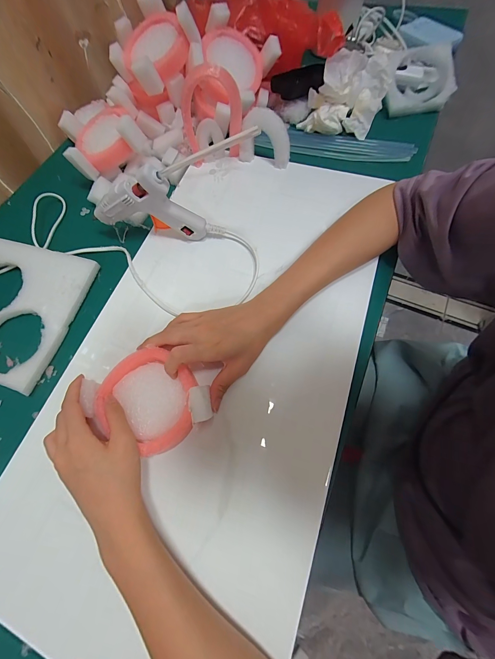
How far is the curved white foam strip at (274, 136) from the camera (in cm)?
40.9
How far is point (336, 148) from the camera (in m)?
0.432
